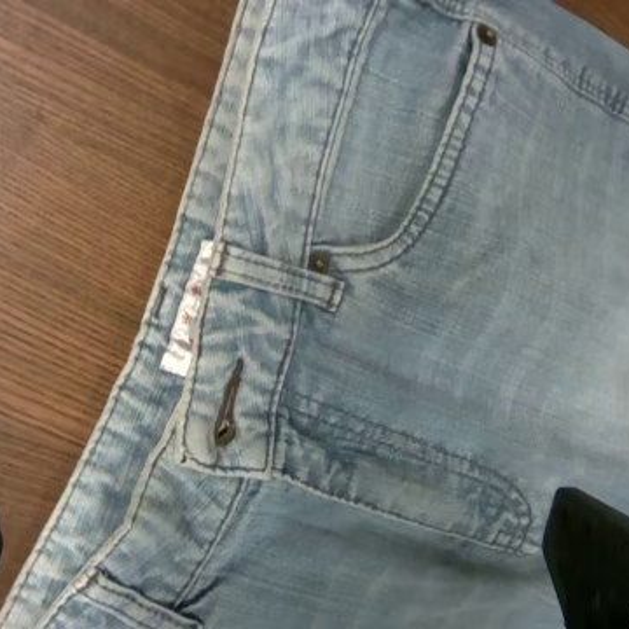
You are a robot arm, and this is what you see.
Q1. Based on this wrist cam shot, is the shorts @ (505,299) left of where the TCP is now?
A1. no

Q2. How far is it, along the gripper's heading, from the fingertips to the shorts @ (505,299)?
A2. 16.3 centimetres

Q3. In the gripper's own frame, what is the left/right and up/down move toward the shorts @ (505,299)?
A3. right 10.4 centimetres / down 3.4 centimetres

